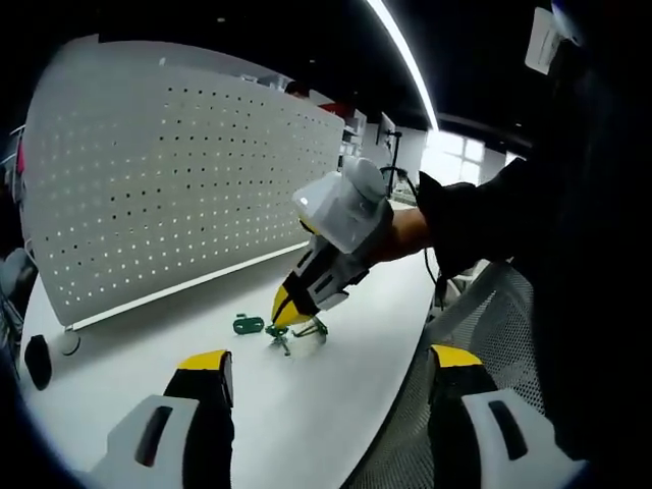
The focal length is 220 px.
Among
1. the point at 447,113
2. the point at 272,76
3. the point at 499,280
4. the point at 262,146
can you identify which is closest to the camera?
the point at 499,280

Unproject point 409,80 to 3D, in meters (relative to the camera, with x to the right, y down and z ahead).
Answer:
(1.420, -2.973, 2.704)

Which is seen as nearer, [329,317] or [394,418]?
[394,418]

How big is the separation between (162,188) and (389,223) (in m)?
0.312

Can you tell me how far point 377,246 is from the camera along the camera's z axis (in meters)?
0.208

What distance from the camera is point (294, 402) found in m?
0.189

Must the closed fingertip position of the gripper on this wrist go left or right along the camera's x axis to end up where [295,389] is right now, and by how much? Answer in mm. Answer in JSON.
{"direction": "left", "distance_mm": 34}

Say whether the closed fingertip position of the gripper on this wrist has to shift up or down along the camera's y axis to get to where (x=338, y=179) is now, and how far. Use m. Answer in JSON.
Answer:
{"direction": "up", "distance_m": 0.108}

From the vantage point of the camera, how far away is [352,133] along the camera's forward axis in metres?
4.278

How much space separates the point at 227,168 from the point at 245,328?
26.1 centimetres

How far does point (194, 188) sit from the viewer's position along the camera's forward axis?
0.937 ft

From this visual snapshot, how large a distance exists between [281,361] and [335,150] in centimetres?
53.2

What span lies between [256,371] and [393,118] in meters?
6.088

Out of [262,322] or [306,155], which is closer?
[262,322]

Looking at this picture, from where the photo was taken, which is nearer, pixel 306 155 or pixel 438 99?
pixel 306 155

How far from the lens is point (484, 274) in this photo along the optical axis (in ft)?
0.887

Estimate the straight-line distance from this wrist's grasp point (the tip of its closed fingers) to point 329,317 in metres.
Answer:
0.222

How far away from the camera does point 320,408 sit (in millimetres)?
188

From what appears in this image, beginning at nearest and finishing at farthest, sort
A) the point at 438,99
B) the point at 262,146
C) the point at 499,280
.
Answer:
1. the point at 499,280
2. the point at 262,146
3. the point at 438,99

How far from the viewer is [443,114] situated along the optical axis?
3593 mm

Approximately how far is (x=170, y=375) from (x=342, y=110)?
212.86 inches

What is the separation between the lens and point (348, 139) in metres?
4.407

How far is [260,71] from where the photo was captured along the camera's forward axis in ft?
7.734

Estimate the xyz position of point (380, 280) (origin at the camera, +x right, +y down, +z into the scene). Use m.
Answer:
(0.119, 0.068, 0.478)

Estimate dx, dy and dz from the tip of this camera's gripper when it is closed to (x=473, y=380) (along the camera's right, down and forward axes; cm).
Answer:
(6.6, 0.6, -5.9)

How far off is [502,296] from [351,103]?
5.139m

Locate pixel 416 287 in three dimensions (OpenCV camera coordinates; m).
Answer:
(0.206, 0.086, 0.469)
